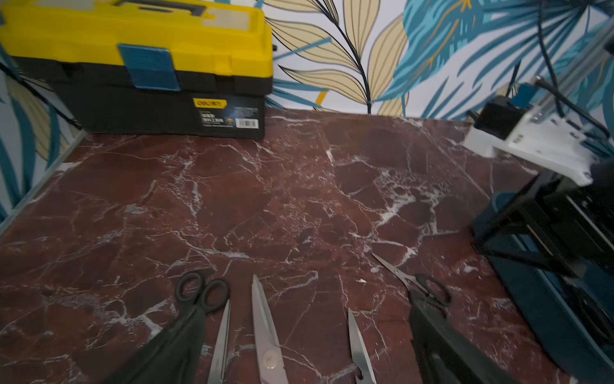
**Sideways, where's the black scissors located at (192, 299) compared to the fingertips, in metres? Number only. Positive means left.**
+0.133

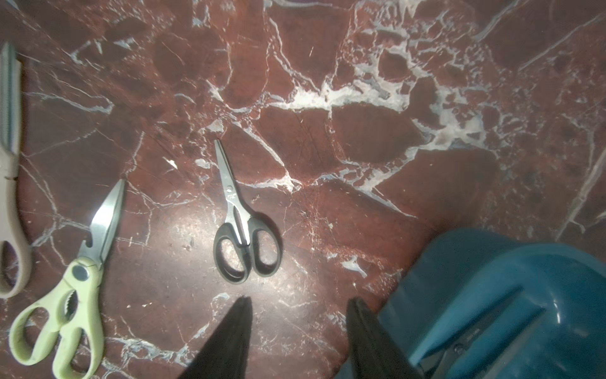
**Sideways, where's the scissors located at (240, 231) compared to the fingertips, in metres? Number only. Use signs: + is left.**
+0.050

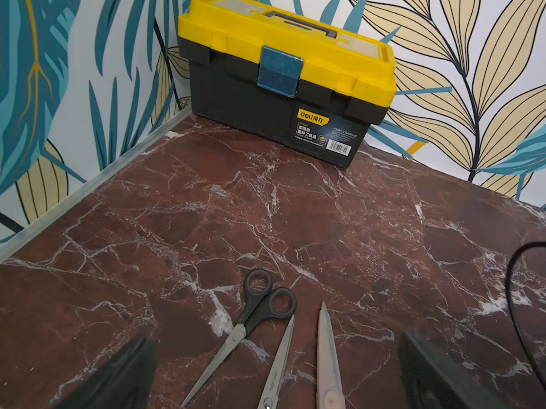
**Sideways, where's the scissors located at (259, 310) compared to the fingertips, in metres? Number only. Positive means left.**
+0.017

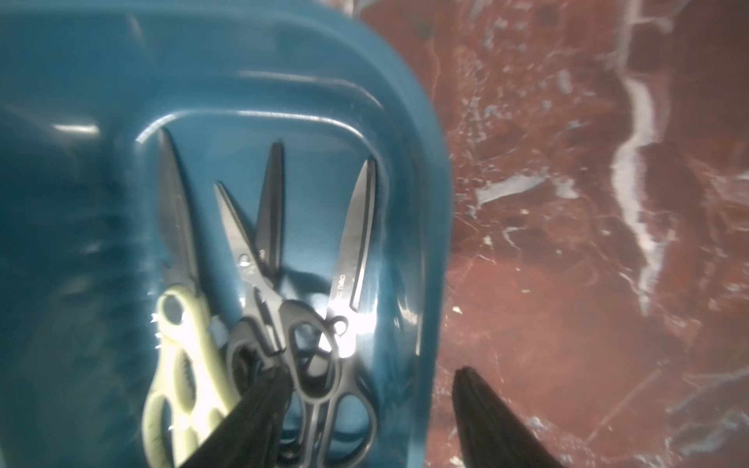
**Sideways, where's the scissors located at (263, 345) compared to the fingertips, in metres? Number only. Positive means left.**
+0.055

